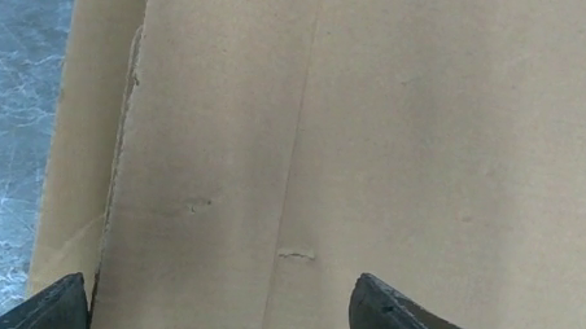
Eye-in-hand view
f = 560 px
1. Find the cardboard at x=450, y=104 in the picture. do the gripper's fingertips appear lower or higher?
In the picture, the gripper's fingertips appear lower than the cardboard at x=450, y=104.
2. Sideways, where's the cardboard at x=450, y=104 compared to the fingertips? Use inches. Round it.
3 in right.
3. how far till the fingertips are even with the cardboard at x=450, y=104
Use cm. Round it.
7 cm from the fingertips.
